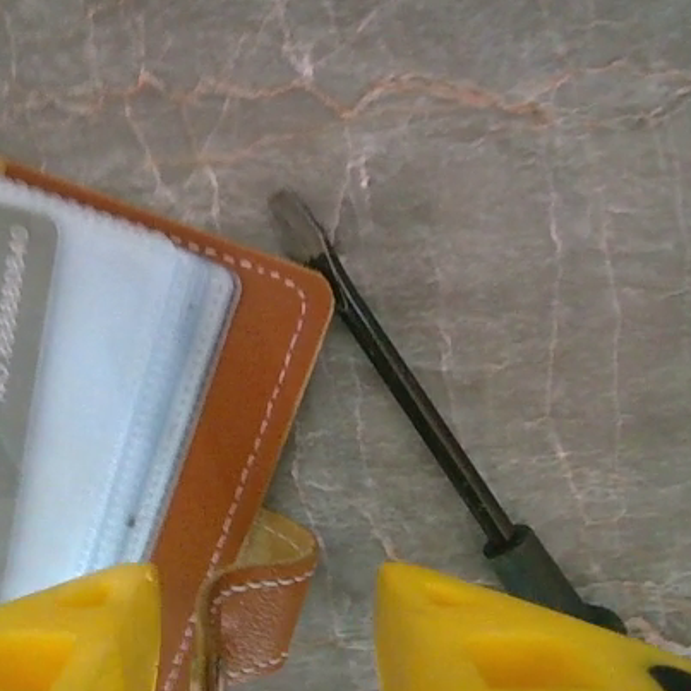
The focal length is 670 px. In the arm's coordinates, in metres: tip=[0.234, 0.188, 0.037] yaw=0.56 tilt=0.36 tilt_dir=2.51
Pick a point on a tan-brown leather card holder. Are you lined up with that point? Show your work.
Tan-brown leather card holder: at (235, 563)
Where the gripper would land: (283, 550)
Offset right in the picture ≈ -0.007 m
Offset up in the picture ≈ -0.002 m
Picture right, in the arm's axes = (cos(yaw), sin(yaw)) = (cos(0.56), sin(0.56)) = (0.847, 0.531)
Picture up, in the arm's axes = (-sin(yaw), cos(yaw)) = (-0.531, 0.847)
Move = offset right * picture right + offset up * picture up = -0.007 * (0.847, 0.531) + (-0.002) * (-0.531, 0.847) = (-0.005, -0.005) m
Goal = tip + move = (0.234, 0.188) + (-0.005, -0.005) = (0.229, 0.183) m
Length of the move = sqrt((-0.005)^2 + (-0.005)^2) = 0.007 m
Lined up (within 0.02 m)? 0.007 < 0.02, so yes
